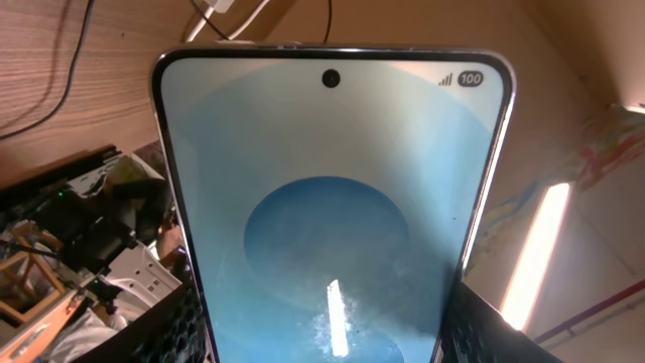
The gap between the jaw tips and the phone at x=333, y=144 is about 5.0 centimetres.
